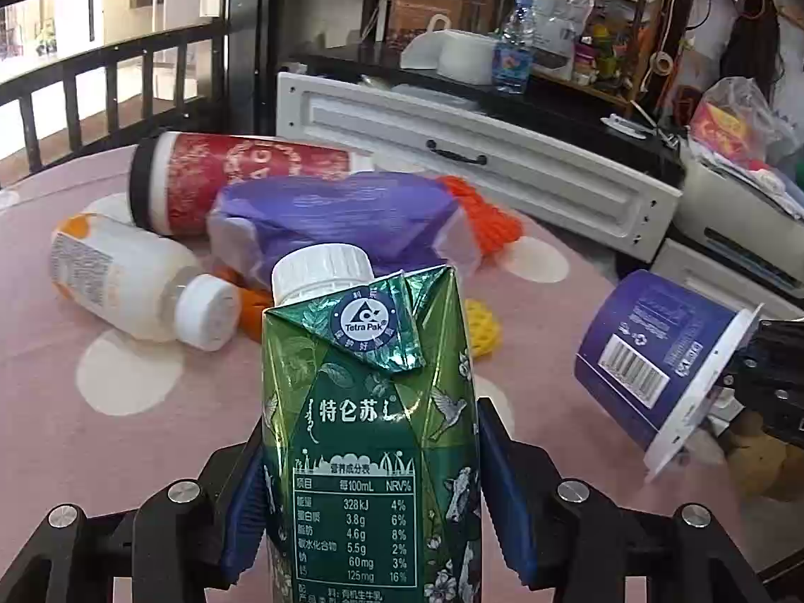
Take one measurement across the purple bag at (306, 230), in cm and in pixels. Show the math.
True size ≈ 16.2 cm
Opposite edges: (209, 237), (467, 219)
Apparent size = sqrt((467 - 209)^2 + (237 - 219)^2) = 259 px
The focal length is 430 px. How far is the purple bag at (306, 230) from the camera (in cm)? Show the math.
Depth = focal length * true size / apparent size = 430 * 16.2 / 259 = 26.9 cm
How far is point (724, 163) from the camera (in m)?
0.534
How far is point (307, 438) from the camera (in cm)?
8.7
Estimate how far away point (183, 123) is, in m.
1.275
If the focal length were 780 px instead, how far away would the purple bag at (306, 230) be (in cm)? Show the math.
Depth = focal length * true size / apparent size = 780 * 16.2 / 259 = 48.8 cm
